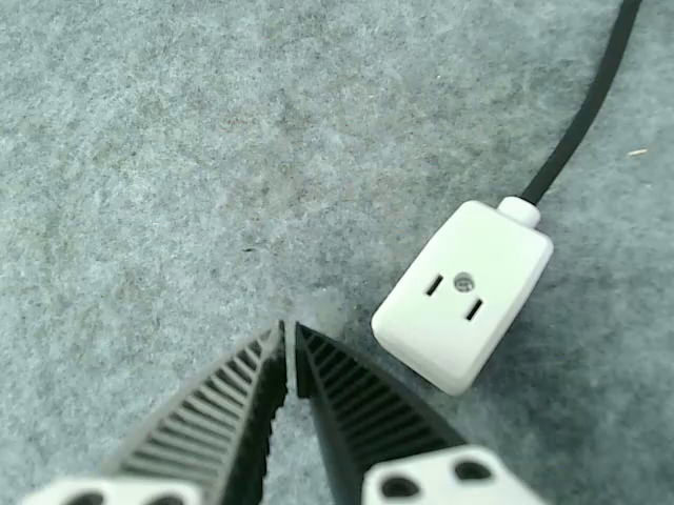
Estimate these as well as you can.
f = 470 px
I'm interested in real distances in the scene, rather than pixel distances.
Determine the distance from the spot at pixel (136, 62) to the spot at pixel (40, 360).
The distance is about 0.124 metres.

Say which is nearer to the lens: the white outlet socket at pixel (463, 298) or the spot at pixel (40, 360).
The white outlet socket at pixel (463, 298) sits closer.

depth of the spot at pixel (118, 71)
Somewhere near 0.201 metres.

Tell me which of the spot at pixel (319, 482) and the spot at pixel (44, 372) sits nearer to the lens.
The spot at pixel (319, 482) is the nearer one.

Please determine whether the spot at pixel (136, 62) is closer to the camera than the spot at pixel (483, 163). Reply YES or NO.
NO

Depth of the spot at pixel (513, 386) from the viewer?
Roughly 0.137 metres.

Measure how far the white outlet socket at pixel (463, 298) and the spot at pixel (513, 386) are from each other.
roughly 0.034 metres

